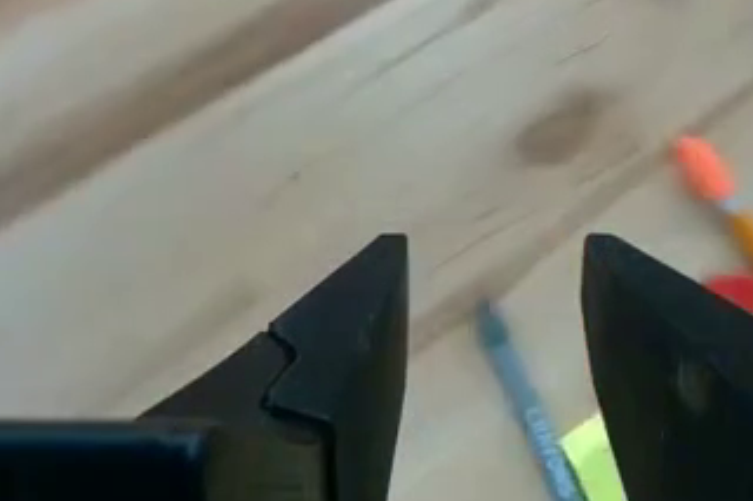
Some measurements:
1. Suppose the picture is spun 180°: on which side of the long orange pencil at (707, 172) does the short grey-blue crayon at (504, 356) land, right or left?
right
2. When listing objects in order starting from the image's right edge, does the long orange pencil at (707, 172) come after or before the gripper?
before
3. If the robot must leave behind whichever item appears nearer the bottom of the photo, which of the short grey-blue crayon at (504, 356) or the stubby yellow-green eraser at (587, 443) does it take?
the short grey-blue crayon
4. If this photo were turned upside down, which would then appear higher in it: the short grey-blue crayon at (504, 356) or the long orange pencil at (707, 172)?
the short grey-blue crayon
